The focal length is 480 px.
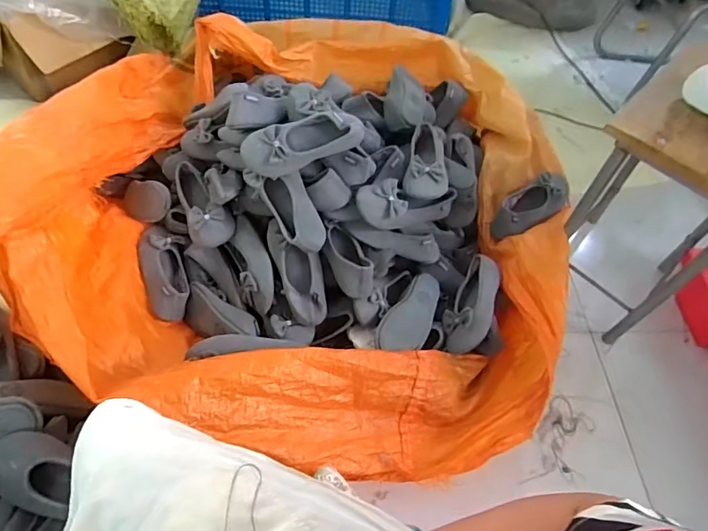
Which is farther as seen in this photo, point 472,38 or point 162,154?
point 472,38

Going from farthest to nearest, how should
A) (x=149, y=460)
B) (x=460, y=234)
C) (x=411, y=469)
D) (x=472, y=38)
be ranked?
(x=472, y=38) → (x=460, y=234) → (x=411, y=469) → (x=149, y=460)

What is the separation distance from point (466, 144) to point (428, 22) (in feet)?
2.570

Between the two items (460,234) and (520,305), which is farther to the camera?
(460,234)

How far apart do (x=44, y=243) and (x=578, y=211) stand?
1.032 meters

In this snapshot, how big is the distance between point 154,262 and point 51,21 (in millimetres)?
765

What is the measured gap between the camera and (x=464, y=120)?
4.525ft

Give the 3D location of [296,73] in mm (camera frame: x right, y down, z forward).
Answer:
(-160, -535, 1334)

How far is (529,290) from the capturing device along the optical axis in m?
1.022

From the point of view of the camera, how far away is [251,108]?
3.136 ft

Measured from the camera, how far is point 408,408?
0.910m

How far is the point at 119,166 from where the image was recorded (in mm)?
1075

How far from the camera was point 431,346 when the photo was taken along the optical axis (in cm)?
100.3

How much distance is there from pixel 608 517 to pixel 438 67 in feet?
4.022

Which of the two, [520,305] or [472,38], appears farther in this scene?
[472,38]

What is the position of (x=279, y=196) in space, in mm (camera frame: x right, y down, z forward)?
(-148, -137, 946)

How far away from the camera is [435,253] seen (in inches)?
42.46

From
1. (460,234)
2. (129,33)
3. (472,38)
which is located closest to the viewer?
(460,234)

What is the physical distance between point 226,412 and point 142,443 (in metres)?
0.277

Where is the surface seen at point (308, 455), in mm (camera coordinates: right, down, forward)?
(-78, 322, 812)

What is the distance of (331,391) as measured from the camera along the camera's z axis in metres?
0.859

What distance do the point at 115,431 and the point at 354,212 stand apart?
597mm

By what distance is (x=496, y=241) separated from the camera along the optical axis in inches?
45.29
